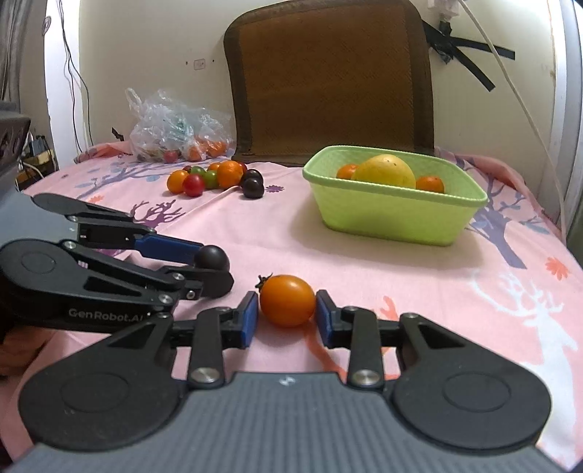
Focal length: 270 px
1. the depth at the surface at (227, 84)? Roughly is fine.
52 cm
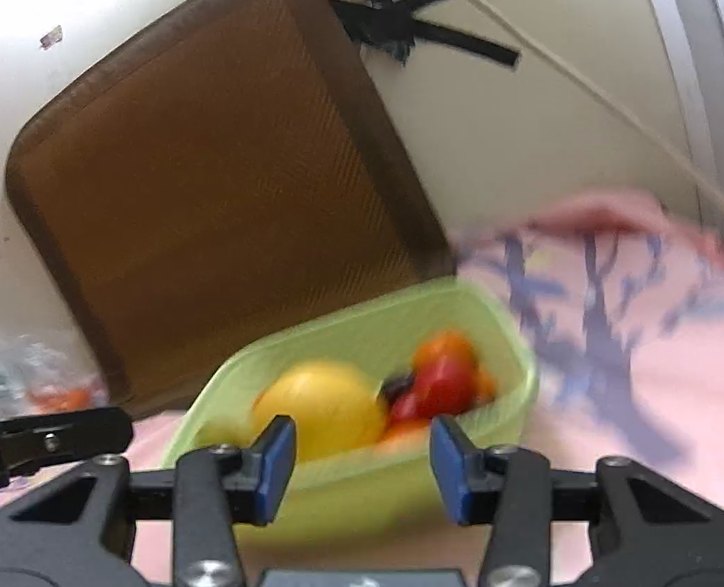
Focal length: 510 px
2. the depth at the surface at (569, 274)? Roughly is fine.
40 cm
